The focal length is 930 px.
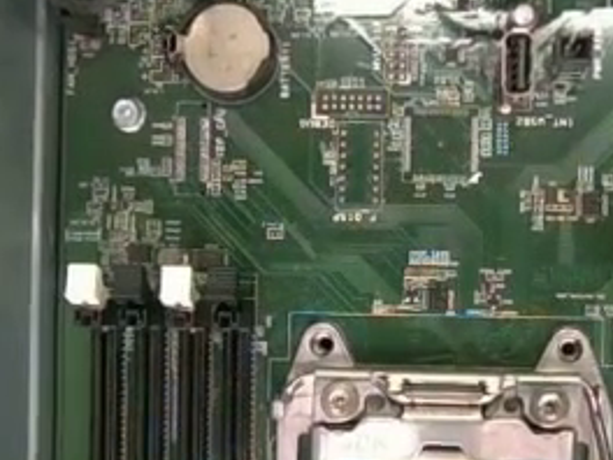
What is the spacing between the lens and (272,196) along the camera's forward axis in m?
0.21

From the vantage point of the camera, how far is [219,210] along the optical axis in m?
0.22

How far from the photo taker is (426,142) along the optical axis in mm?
211

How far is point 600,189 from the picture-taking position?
20.4cm

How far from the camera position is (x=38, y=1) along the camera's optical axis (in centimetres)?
21.8

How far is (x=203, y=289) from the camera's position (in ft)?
0.67

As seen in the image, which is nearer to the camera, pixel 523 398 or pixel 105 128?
pixel 523 398

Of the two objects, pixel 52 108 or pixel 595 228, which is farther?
pixel 52 108

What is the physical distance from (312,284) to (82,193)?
0.190 ft

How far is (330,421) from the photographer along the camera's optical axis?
203 mm

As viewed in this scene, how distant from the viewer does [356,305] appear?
21.0cm

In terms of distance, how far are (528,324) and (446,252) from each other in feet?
0.08

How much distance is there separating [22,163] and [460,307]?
102 mm

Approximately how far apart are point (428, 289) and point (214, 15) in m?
0.08

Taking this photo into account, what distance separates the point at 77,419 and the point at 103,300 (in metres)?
0.03

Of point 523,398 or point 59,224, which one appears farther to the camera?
point 59,224

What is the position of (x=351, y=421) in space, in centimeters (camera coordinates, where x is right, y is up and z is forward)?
(1.0, -4.3, 20.2)

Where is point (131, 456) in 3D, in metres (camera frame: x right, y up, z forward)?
(-0.040, -0.052, 0.214)

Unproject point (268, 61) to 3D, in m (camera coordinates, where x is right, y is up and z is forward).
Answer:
(-0.008, 0.037, 0.214)

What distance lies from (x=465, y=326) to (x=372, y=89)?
58mm

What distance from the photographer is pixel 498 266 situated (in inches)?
8.10
